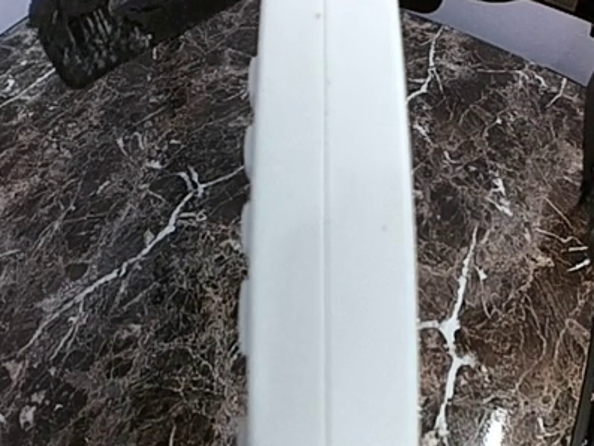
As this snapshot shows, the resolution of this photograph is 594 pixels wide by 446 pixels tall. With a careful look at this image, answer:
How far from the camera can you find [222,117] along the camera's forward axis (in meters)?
0.459

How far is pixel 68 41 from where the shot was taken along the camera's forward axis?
8.1cm

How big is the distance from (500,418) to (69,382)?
0.284 metres

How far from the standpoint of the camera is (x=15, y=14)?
1.894 feet

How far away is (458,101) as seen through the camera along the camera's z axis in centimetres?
50.9

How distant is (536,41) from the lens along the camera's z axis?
63.2 cm

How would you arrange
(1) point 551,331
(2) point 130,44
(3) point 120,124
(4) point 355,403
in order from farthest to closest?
(3) point 120,124
(1) point 551,331
(2) point 130,44
(4) point 355,403

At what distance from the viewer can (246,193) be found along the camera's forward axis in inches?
15.93

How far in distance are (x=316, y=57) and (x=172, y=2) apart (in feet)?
0.191

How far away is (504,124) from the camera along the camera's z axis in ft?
1.618

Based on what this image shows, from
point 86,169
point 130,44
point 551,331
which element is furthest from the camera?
point 86,169

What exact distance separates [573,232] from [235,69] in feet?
1.184

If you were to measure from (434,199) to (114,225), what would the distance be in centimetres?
25.7

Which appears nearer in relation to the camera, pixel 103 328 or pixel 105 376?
pixel 105 376

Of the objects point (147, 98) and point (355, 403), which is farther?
point (147, 98)

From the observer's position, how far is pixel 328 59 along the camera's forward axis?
0.206 ft

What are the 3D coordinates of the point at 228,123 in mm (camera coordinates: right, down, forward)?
(-62, -90, 454)

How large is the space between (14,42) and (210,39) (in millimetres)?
243

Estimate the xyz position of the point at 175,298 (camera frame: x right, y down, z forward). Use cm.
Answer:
(-8.3, 5.1, 34.2)

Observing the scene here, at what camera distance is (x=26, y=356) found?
0.998 ft

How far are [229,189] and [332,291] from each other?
0.357 m

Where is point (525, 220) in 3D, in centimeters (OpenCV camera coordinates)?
(19.7, -0.5, 41.3)

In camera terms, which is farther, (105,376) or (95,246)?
(95,246)
